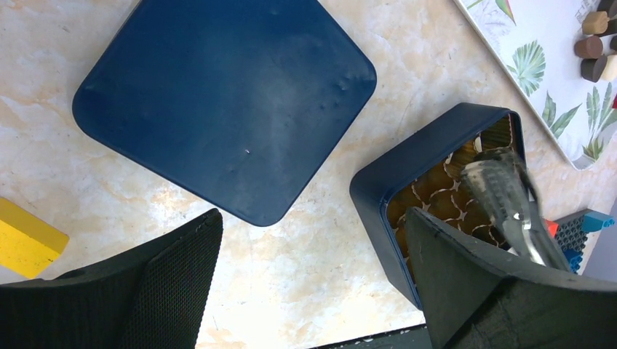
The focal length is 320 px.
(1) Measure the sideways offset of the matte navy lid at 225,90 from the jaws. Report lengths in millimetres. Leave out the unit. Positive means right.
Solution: -69
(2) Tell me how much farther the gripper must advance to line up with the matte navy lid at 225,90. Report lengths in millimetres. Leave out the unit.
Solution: 126
